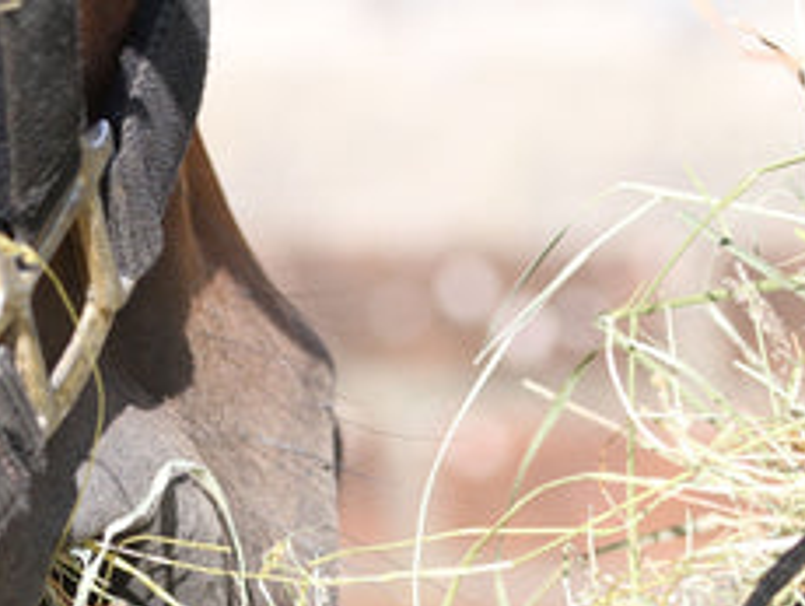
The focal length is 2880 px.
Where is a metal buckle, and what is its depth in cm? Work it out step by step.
Position in the image: (36, 267)
Edges: (43, 429), (92, 124)
Apparent size = sqrt((92 - 43)^2 + (429 - 124)^2) = 309 px
Actual size ≈ 6.0 cm
Depth = focal length * actual size / apparent size = 2880 * 6.0 / 309 = 55.9 cm
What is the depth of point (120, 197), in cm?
58.5
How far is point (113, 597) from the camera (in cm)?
60.8
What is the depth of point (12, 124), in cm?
53.6
